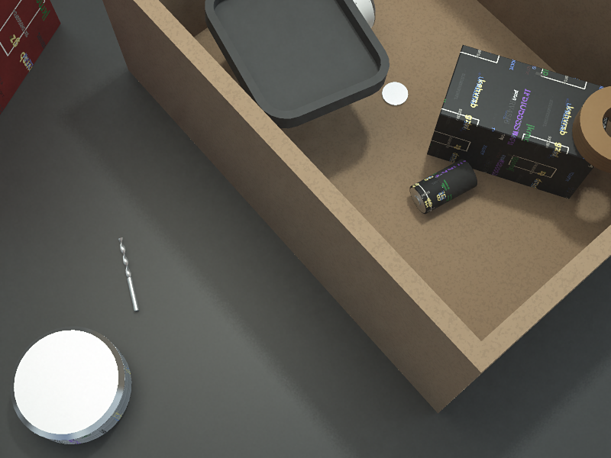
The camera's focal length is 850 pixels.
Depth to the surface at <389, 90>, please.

74.7 cm

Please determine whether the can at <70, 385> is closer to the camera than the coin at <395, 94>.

yes

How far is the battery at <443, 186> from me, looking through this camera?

69.0 cm

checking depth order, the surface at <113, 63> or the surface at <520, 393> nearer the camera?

the surface at <520, 393>

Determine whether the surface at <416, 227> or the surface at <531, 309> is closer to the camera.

the surface at <531, 309>

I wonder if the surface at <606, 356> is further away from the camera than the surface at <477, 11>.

no

